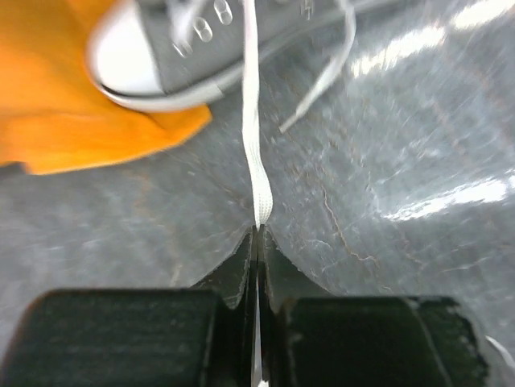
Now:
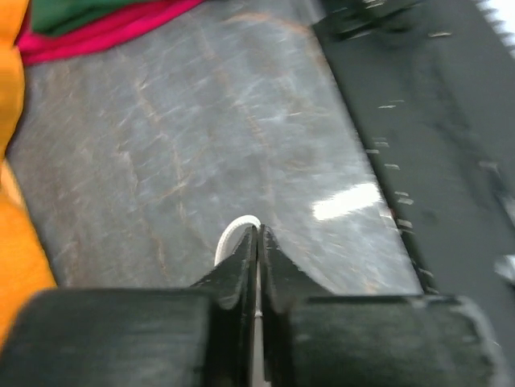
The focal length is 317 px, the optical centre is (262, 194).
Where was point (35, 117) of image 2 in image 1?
out of view
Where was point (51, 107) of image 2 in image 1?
out of view
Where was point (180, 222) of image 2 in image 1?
out of view
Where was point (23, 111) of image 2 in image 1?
out of view
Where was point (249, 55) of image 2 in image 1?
out of view
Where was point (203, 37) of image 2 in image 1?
out of view
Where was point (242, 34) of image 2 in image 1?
out of view
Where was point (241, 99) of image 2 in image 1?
out of view
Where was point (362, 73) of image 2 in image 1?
out of view
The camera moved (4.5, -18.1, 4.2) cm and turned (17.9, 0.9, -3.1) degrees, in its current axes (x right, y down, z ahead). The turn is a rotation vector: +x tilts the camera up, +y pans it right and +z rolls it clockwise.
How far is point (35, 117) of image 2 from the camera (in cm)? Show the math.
In image 1: out of view, so can't triangulate
Estimated depth ≈ 30.2 cm
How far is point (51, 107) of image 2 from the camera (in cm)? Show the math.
In image 1: out of view, so can't triangulate
Estimated depth ≈ 30.0 cm
